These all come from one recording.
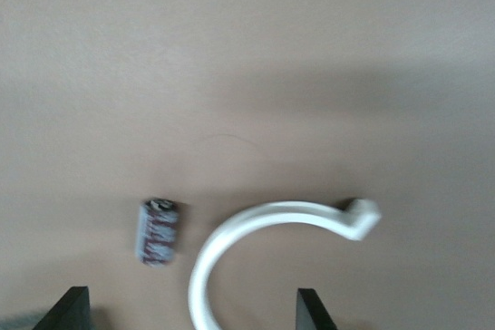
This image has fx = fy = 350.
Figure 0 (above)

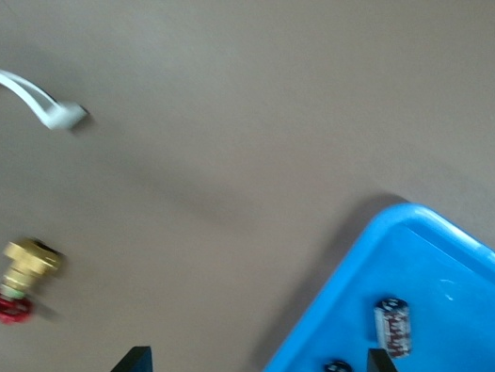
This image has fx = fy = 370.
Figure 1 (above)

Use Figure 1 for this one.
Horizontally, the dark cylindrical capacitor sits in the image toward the right.
